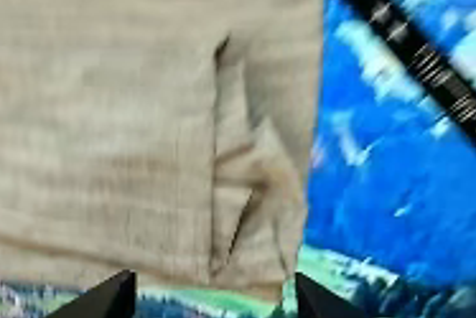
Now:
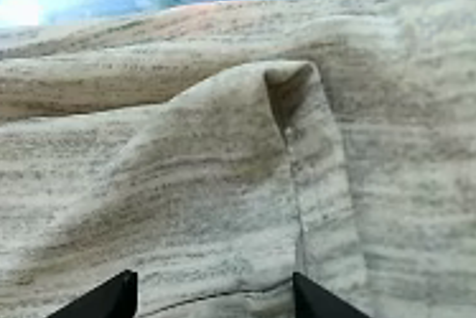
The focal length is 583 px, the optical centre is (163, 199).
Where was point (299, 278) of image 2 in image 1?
on the gripper
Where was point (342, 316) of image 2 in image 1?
on the gripper
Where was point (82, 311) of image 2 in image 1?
on the gripper
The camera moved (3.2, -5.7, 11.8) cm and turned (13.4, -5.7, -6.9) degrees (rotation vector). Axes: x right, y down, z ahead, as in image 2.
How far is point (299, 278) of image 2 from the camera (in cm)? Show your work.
Same point in image 1: it moves with the camera, so can't triangulate
Estimated depth ≈ 15.9 cm
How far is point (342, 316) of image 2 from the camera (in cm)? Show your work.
Same point in image 1: it moves with the camera, so can't triangulate
Estimated depth ≈ 13.2 cm
